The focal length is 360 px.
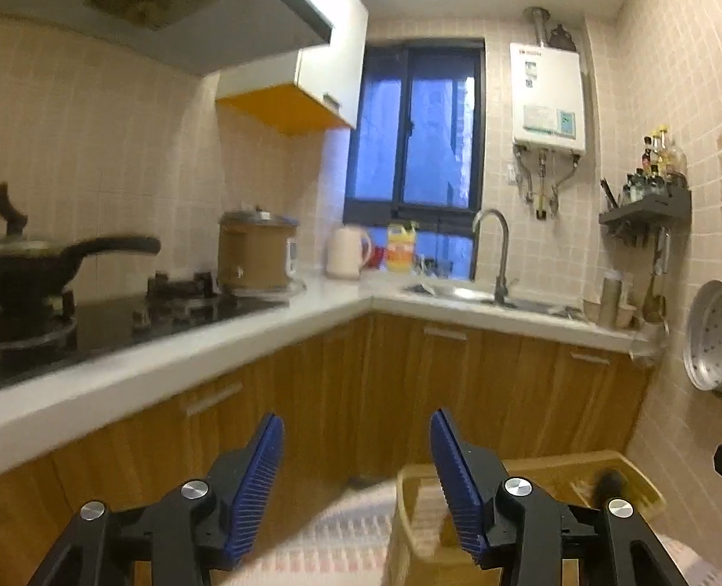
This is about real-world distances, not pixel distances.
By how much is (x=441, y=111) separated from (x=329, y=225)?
0.860 meters

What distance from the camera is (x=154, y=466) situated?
0.436 metres

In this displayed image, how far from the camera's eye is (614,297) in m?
0.978

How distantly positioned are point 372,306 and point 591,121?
1.360m

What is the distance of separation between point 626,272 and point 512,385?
698 millimetres

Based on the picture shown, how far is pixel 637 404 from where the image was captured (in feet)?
3.055

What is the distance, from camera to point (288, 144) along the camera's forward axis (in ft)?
5.416

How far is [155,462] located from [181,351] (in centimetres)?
17.9

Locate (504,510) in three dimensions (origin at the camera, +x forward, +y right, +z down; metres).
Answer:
(0.064, 0.032, 0.047)

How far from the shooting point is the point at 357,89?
58.31 inches

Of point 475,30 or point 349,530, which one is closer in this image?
point 349,530

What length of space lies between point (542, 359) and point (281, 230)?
3.036ft

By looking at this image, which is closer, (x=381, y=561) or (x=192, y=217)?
(x=381, y=561)

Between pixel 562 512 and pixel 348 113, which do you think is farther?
pixel 348 113

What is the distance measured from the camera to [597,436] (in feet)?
3.255

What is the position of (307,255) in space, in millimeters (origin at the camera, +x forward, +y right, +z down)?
(1676, -248, -176)

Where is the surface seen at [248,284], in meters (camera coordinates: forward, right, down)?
(1.075, -0.345, -0.030)

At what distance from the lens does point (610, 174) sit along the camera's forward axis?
124.9 cm

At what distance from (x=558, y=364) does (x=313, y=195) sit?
1.251 metres

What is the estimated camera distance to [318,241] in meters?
1.681

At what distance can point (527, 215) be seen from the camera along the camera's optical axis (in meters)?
1.549

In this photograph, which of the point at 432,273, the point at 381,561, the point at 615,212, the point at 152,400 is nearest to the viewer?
the point at 381,561

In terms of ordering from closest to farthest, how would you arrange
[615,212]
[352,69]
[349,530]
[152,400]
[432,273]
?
[349,530] < [152,400] < [615,212] < [352,69] < [432,273]
